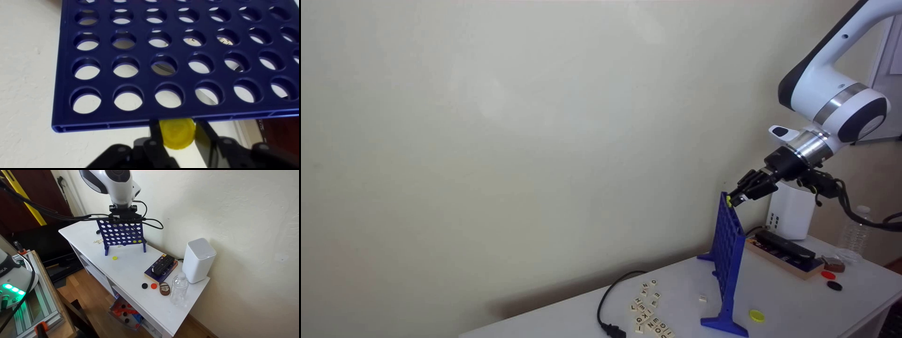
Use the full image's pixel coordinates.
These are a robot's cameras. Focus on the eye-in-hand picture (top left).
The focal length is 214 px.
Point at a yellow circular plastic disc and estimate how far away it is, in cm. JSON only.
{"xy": [177, 135], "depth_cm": 16.0}
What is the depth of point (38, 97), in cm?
27.7
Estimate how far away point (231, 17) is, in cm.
21.6
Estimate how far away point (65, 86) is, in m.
0.17
